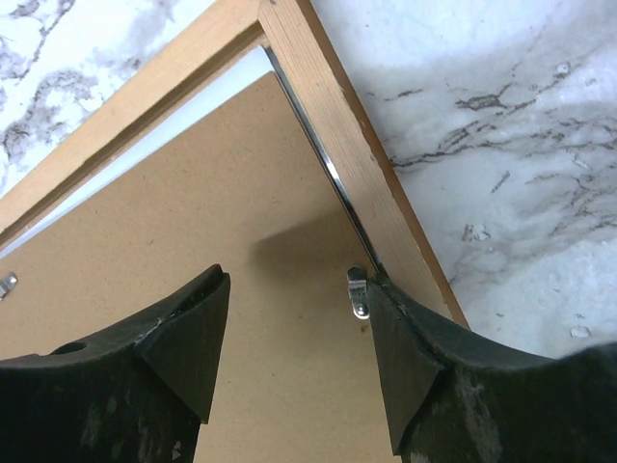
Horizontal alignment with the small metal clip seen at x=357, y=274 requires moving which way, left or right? Right
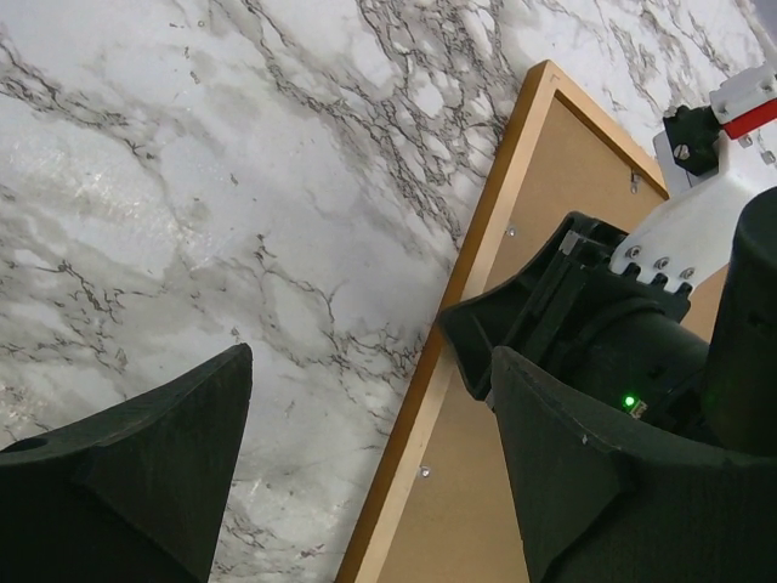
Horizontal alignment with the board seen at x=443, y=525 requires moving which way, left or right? Right
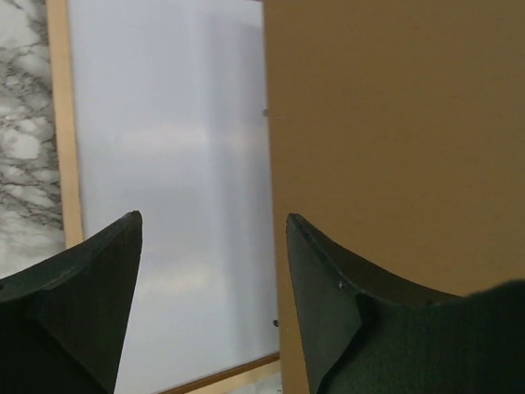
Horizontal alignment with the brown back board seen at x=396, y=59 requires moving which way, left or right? Right
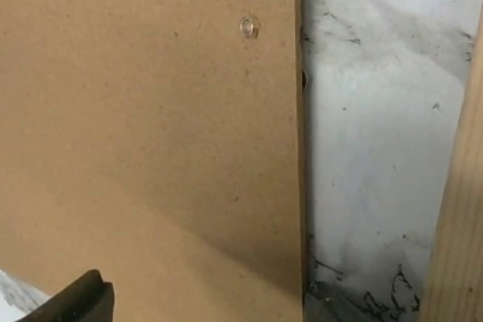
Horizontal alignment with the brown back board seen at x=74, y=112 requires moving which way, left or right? Left
